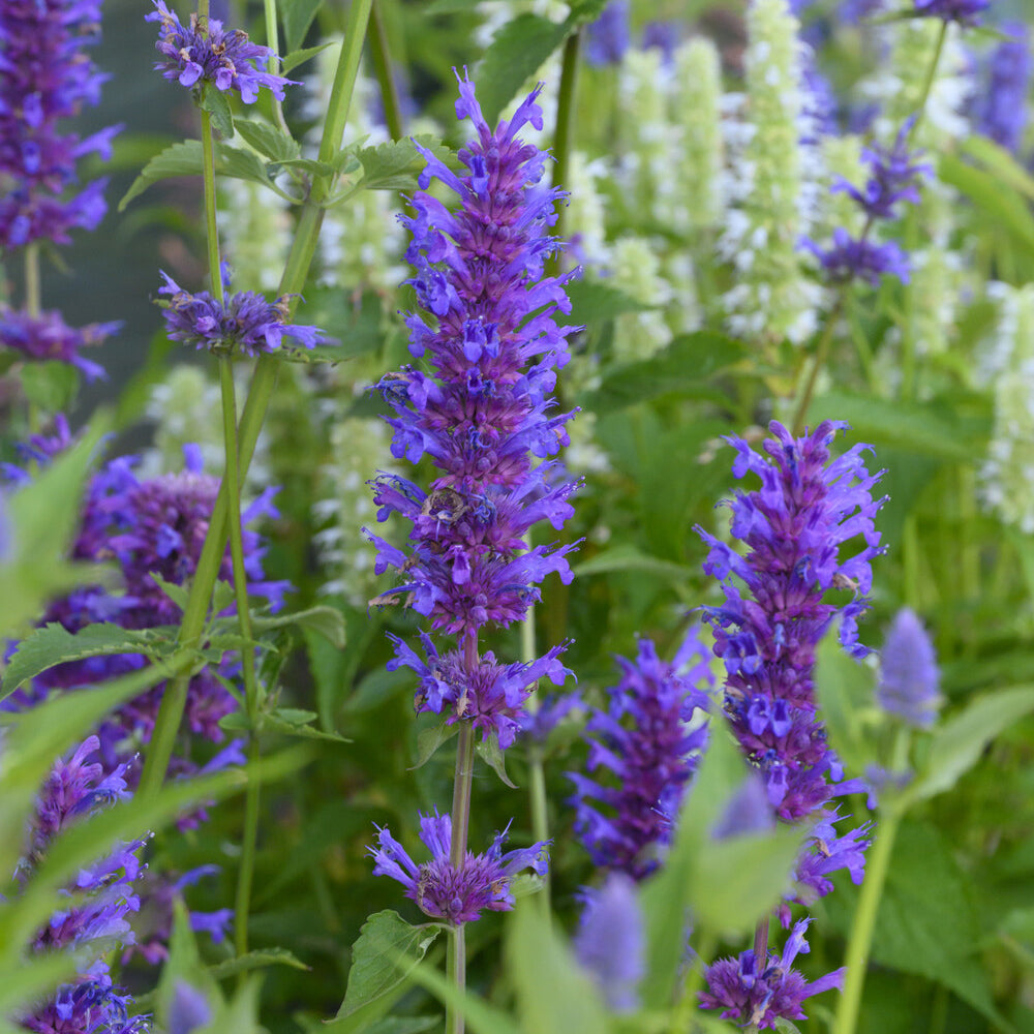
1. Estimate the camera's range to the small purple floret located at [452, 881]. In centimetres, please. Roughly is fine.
40 cm.
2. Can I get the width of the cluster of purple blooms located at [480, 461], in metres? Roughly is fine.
0.04 m.
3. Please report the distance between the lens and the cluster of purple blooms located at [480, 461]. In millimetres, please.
396 mm.
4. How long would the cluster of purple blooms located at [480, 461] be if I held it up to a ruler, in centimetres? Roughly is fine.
19 cm.
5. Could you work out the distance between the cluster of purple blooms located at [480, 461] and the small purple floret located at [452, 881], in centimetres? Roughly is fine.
10 cm.
